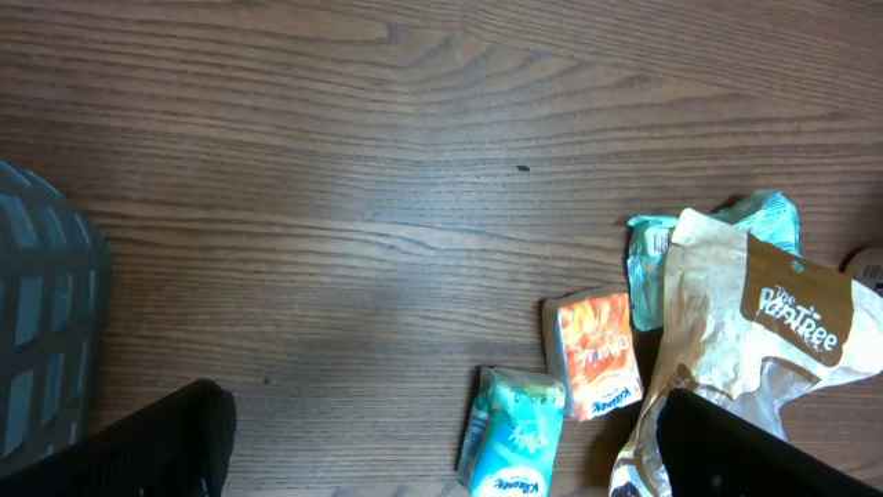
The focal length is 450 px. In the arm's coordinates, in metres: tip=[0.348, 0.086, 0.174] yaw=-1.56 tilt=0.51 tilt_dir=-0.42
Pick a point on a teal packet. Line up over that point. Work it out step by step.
Teal packet: at (516, 418)
Going straight down, the gripper lands at: (373, 306)
Error right in the picture ≈ 0.080 m
Error up in the picture ≈ -0.063 m
Picture right, in the arm's axes = (cos(yaw), sin(yaw)) = (cos(-1.56), sin(-1.56)) = (0.011, -1.000)
Picture up, in the arm's axes = (-sin(yaw), cos(yaw)) = (1.000, 0.011)
Move = error right × picture right + error up × picture up = 0.080 × (0.011, -1.000) + (-0.063) × (1.000, 0.011) = (-0.062, -0.081) m
Target = tip + move = (0.348, 0.086) + (-0.062, -0.081) = (0.286, 0.005) m
Length of the move = √((-0.062)² + (-0.081)²) = 0.102 m
Lined up to begin with (within 0.02 m)? 0.102 ≥ 0.02, so no
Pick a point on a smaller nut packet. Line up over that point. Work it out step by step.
Smaller nut packet: at (587, 330)
Going straight down, the gripper lands at: (373, 306)
Error right in the picture ≈ 0.130 m
Error up in the picture ≈ -0.014 m
Picture right, in the arm's axes = (cos(yaw), sin(yaw)) = (cos(-1.56), sin(-1.56)) = (0.011, -1.000)
Picture up, in the arm's axes = (-sin(yaw), cos(yaw)) = (1.000, 0.011)
Move = error right × picture right + error up × picture up = 0.130 × (0.011, -1.000) + (-0.014) × (1.000, 0.011) = (-0.013, -0.130) m
Target = tip + move = (0.348, 0.086) + (-0.013, -0.130) = (0.335, -0.044) m
Length of the move = √((-0.013)² + (-0.130)²) = 0.131 m
Lined up to begin with (within 0.02 m)? 0.131 ≥ 0.02, so no
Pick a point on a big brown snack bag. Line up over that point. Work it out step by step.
Big brown snack bag: at (774, 332)
Going straight down, the gripper lands at: (373, 306)
Error right in the picture ≈ 0.225 m
Error up in the picture ≈ -0.011 m
Picture right, in the arm's axes = (cos(yaw), sin(yaw)) = (cos(-1.56), sin(-1.56)) = (0.011, -1.000)
Picture up, in the arm's axes = (-sin(yaw), cos(yaw)) = (1.000, 0.011)
Move = error right × picture right + error up × picture up = 0.225 × (0.011, -1.000) + (-0.011) × (1.000, 0.011) = (-0.009, -0.225) m
Target = tip + move = (0.348, 0.086) + (-0.009, -0.225) = (0.339, -0.139) m
Length of the move = √((-0.009)² + (-0.225)²) = 0.225 m
Lined up to begin with (within 0.02 m)? 0.225 ≥ 0.02, so no
